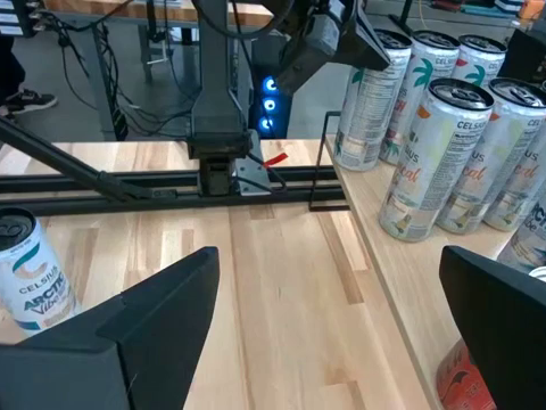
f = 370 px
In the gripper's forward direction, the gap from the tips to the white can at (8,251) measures 18 centimetres.
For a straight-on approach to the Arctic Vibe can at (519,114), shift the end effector 17 centimetres to the right and 2 centimetres up.
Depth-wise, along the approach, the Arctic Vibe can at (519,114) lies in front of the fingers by 21 centimetres.
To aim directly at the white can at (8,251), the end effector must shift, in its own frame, down.
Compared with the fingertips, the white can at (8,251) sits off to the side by 26 centimetres to the left.
